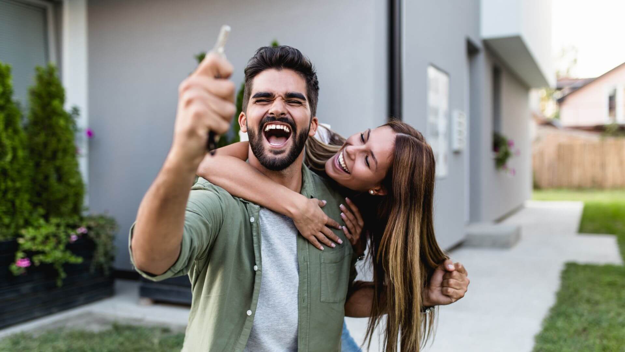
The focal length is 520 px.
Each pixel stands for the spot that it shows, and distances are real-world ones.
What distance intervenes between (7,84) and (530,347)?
14.2 feet

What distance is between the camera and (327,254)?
5.63 ft

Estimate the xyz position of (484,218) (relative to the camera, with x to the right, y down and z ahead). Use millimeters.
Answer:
(2847, 710, 8633)

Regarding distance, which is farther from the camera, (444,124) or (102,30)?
(444,124)

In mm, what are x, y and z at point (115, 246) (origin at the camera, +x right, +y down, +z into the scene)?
(-1874, 668, 4957)

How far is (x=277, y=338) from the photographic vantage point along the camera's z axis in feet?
5.29

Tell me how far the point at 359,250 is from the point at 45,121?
3.64 m

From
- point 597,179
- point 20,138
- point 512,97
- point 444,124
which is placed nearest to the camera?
point 20,138

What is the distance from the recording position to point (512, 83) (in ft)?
37.8

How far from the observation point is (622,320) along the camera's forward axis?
3912mm

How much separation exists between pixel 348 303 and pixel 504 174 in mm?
9278

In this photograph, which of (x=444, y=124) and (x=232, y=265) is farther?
(x=444, y=124)

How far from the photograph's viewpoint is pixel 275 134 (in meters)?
1.64

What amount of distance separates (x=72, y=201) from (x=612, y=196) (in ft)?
54.9

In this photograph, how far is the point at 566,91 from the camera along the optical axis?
28672 millimetres

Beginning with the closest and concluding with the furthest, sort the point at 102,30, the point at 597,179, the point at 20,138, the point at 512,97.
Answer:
1. the point at 20,138
2. the point at 102,30
3. the point at 512,97
4. the point at 597,179

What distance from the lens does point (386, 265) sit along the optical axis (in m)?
1.74

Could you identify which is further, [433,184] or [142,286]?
[142,286]

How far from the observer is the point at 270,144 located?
1.62 meters

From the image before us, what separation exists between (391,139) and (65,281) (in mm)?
3571

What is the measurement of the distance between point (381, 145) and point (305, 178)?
303mm

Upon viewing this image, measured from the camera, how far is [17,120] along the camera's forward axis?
4.17 meters

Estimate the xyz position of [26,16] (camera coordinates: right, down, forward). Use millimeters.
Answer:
(-2767, -1543, 5031)
